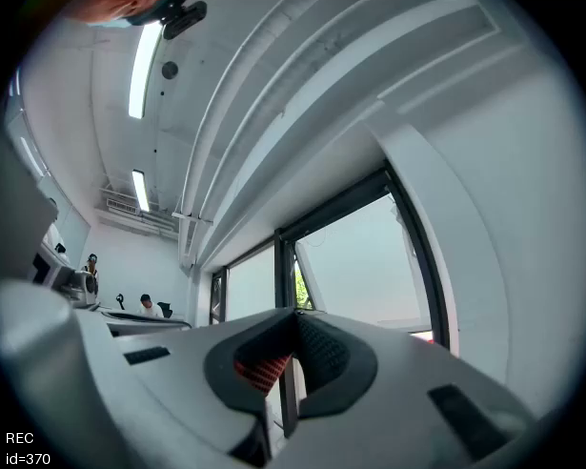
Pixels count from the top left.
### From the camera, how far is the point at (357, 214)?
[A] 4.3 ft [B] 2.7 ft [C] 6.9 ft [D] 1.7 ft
B

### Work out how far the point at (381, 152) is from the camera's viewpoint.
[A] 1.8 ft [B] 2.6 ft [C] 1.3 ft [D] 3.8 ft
A

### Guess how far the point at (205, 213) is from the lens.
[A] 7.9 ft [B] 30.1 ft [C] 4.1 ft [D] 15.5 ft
C

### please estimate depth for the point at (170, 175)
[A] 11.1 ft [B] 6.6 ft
B

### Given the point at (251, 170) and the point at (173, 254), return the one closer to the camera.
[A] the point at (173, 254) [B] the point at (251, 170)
B

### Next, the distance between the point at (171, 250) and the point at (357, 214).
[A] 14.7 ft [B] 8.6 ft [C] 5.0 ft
A

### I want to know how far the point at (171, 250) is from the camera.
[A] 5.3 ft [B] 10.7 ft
B

